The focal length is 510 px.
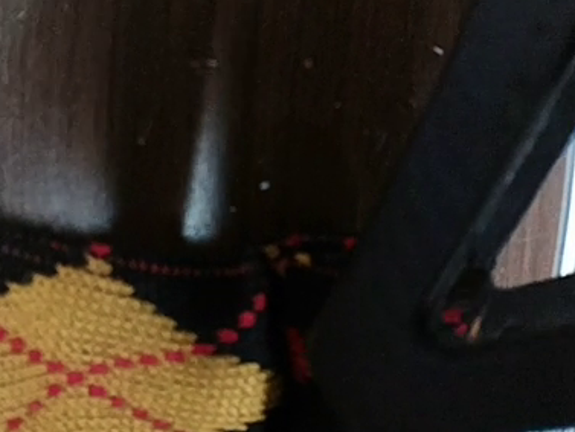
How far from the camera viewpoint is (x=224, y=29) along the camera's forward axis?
0.071 meters

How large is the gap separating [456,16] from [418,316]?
0.078m

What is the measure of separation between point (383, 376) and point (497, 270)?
89 millimetres

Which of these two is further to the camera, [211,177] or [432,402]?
[211,177]

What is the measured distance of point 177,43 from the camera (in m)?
0.067

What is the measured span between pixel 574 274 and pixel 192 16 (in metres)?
0.085

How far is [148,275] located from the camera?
0.207 ft

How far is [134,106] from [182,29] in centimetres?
1.2

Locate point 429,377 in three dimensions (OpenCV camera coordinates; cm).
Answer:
(1.4, 1.6, 4.9)

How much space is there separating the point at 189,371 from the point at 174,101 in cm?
3.6

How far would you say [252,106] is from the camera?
0.249 feet

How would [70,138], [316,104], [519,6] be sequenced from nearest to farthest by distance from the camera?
[519,6] → [70,138] → [316,104]

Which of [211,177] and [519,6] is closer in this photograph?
[519,6]

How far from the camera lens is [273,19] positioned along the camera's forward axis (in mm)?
75

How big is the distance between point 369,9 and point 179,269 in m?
0.056

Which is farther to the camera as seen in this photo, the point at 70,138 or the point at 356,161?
the point at 356,161

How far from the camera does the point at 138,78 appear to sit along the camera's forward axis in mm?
64

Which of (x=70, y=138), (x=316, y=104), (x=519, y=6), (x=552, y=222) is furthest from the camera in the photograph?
(x=552, y=222)

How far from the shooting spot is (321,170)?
3.37 inches

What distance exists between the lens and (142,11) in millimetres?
63

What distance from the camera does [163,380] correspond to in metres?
0.063

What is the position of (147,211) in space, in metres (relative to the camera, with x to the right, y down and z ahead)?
(-0.019, -0.001, 0.068)

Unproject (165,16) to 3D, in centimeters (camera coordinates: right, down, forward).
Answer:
(-1.7, -2.7, 6.5)
